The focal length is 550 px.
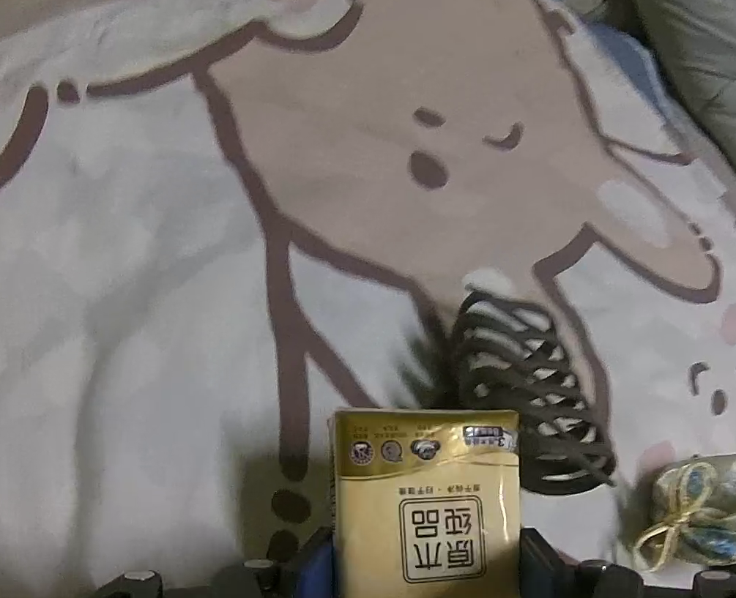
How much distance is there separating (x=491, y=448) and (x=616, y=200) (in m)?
0.290

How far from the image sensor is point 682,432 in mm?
282

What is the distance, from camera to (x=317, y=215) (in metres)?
0.249

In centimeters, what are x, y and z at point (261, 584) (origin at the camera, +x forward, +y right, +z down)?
(9.5, -2.2, 5.4)

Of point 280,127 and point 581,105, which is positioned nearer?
point 280,127

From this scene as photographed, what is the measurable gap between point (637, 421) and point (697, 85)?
0.464 m

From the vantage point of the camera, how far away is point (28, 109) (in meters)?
0.192

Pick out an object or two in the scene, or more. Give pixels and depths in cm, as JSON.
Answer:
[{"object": "gold tissue pack", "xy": [430, 538], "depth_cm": 12.4}, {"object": "cartoon bedsheet", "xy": [64, 319], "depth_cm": 18.2}, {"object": "blue-gold brocade pouch", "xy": [723, 509], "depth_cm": 20.4}]

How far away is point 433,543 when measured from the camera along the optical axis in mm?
123

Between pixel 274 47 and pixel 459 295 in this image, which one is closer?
pixel 459 295

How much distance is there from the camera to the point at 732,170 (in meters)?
0.542

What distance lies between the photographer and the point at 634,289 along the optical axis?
0.324 meters

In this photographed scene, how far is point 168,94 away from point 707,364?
36.4 centimetres

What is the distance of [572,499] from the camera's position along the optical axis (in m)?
0.232

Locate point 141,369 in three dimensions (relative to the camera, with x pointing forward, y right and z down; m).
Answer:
(0.186, -0.082, 0.022)

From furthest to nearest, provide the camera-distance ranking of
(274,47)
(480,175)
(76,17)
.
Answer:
(480,175) → (274,47) → (76,17)

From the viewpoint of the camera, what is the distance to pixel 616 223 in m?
0.347

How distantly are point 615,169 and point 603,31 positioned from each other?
0.550ft
